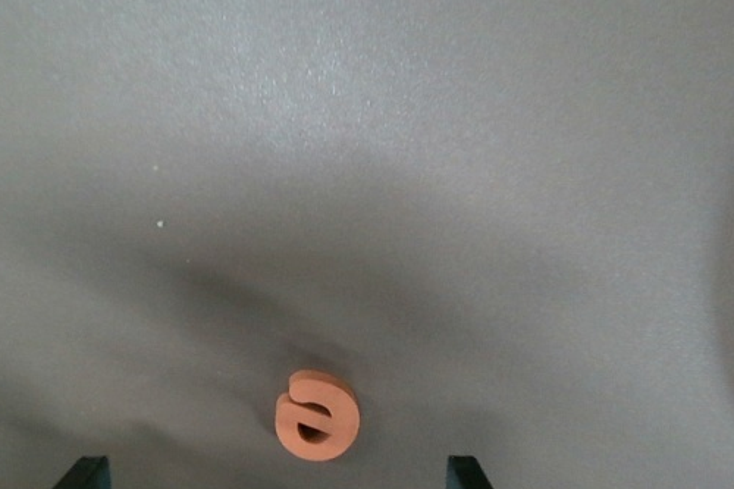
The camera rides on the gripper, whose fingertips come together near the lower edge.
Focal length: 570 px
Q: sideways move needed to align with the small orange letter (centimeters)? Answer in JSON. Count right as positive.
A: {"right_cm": 1.1}
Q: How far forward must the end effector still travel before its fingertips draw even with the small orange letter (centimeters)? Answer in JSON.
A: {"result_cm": 0.7}
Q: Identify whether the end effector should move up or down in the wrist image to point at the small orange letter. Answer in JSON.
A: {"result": "up"}
